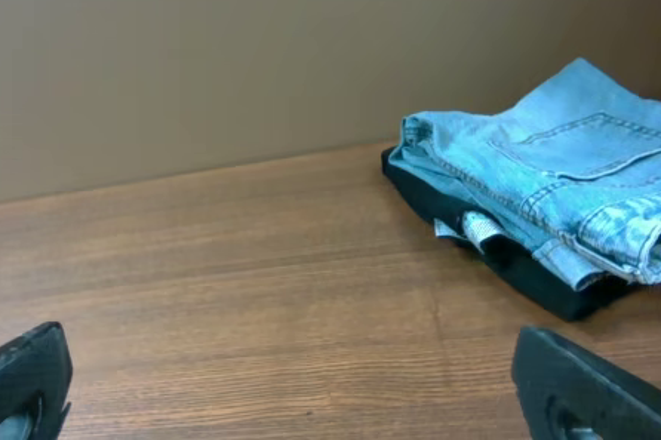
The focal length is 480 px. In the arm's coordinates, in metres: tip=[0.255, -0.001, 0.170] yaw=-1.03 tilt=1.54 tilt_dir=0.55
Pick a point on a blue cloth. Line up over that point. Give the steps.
Blue cloth: pixel (627, 182)
Going straight down, the gripper lands: below the image
Offset right in the image ≈ 0.200 m
Offset up in the image ≈ 0.218 m
Image right, in the arm's axes = (cos(yaw), sin(yaw)) = (cos(-1.03), sin(-1.03)) = (0.515, -0.857)
Image up, in the arm's axes = (-sin(yaw), cos(yaw)) = (0.857, 0.515)
Move = offset right × image right + offset up × image up = 0.200 × (0.515, -0.857) + 0.218 × (0.857, 0.515) = (0.290, -0.059) m
Goal = tip + move = (0.255, -0.001) + (0.290, -0.059) = (0.545, -0.060) m
Distance to move = √(0.290² + (-0.059)²) = 0.296 m
Already lined up (within 0.02 m)? 0.296 ≥ 0.02, so no
